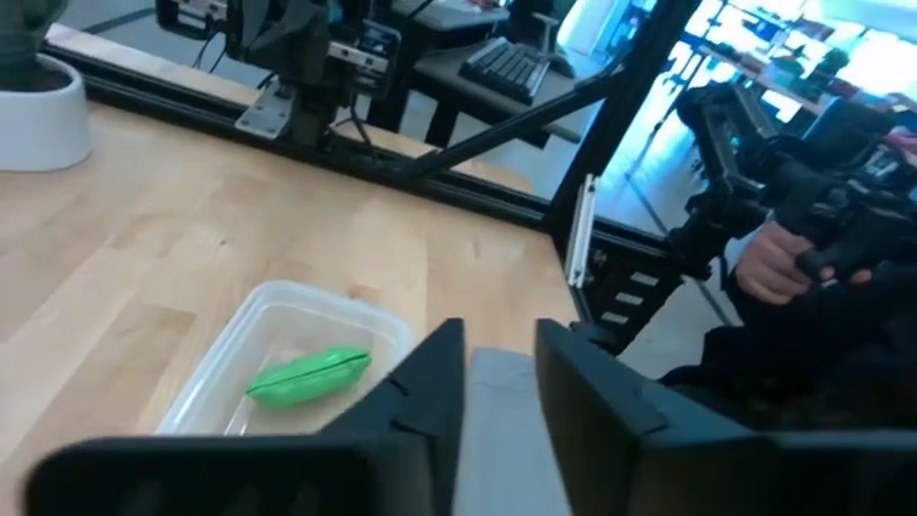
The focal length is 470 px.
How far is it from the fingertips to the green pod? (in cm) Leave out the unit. 24.9
